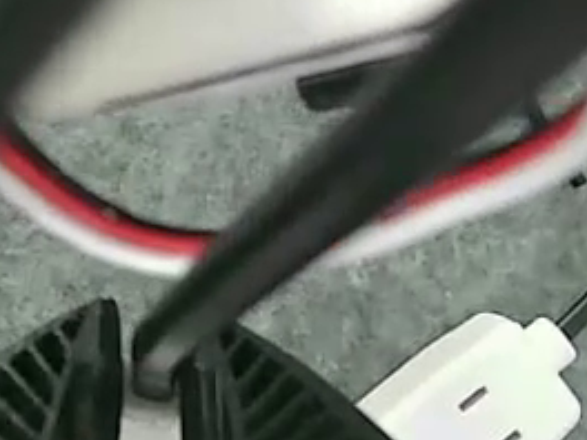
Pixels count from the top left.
Prompt: Which has more distance from the camera: the surface at (12, 403) or the outlet socket at (472, 410)?
Response: outlet socket at (472, 410)

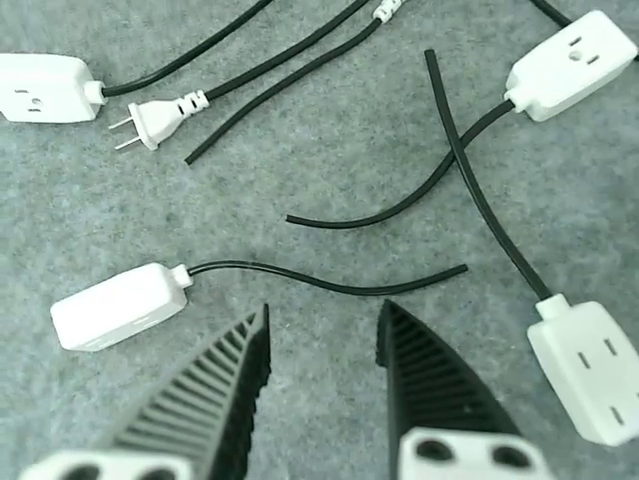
Prompt: Which has more distance from the camera: the white outlet socket at (118, 305) or the loose white two-prong plug at (152, 120)?
Response: loose white two-prong plug

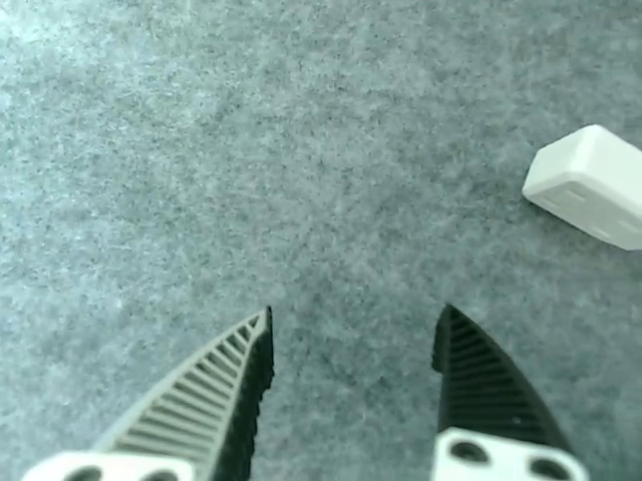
Prompt: Which has more distance from the camera: the white socket block at (593, 184) or the surface at (333, 121)?
Response: surface at (333, 121)

